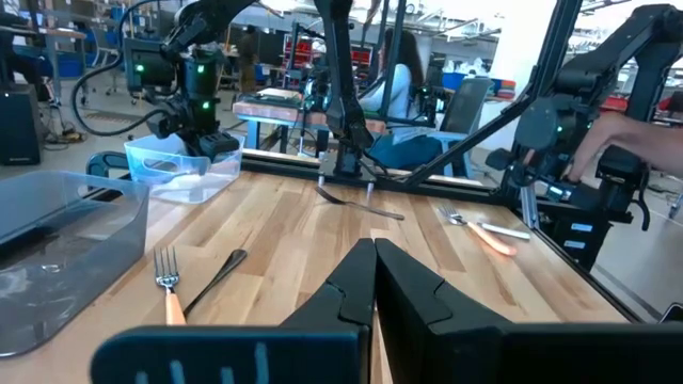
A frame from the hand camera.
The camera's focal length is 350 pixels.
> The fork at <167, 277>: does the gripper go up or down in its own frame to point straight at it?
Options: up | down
down
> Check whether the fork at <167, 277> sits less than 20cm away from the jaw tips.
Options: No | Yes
No
